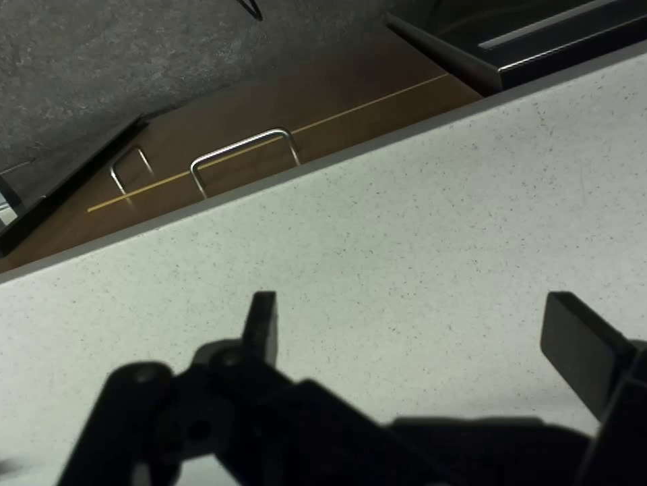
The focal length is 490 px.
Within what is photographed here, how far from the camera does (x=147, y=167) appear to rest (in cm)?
70.4

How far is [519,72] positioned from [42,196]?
65.1 cm

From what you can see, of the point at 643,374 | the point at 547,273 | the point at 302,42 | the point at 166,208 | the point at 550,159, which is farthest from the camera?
the point at 302,42

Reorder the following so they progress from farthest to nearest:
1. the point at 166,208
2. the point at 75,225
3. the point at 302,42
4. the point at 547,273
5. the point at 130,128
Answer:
the point at 302,42 > the point at 130,128 > the point at 75,225 > the point at 166,208 > the point at 547,273

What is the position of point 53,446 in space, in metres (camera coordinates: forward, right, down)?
(0.527, -0.292, 0.220)

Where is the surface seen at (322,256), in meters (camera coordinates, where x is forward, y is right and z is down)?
(0.407, -0.001, 0.011)

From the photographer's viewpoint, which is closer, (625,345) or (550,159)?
(625,345)

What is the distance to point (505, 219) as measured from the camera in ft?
1.286

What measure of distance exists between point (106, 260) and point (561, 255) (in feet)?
1.239

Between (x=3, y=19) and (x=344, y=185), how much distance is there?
4.190 ft

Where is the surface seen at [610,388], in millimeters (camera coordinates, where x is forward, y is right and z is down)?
(126, 72, 36)

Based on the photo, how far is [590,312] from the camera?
0.464 feet

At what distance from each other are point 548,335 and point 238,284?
30.2cm

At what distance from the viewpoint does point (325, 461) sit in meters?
0.080

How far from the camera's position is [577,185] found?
1.245 ft

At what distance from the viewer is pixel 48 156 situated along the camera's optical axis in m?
1.350

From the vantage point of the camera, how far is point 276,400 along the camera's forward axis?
93 mm

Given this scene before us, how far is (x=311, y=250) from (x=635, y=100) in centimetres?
25.7

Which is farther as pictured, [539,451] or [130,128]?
[130,128]

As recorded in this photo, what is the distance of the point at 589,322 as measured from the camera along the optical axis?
5.34 inches

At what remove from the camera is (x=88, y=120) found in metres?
1.340

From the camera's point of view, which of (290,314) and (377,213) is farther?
(290,314)

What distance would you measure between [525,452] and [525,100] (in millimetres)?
312
